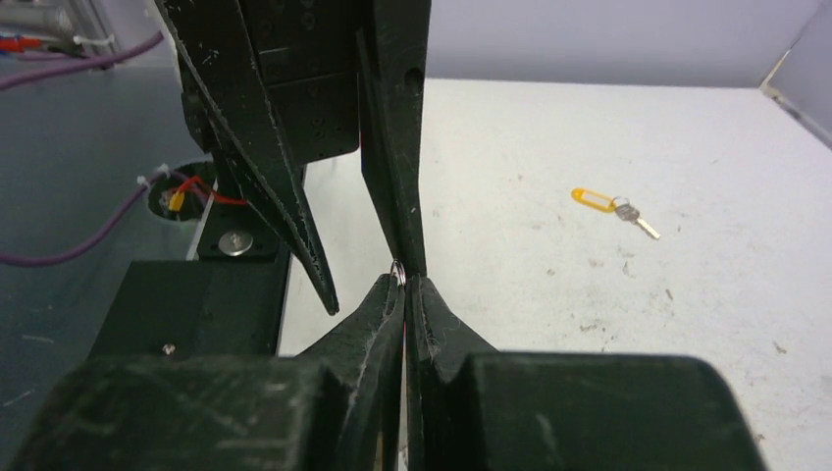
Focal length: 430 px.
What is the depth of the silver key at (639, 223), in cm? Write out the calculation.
Physical span: about 5.4 cm
Endpoints: (618, 204), (657, 239)
Apparent span = sqrt((657 - 618)^2 + (239 - 204)^2) = 52 px
Depth = focal length * physical span / apparent span = 430 * 5.4 / 52 = 44.7 cm
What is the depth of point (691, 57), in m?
0.689
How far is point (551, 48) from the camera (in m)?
0.664
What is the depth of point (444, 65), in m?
0.671
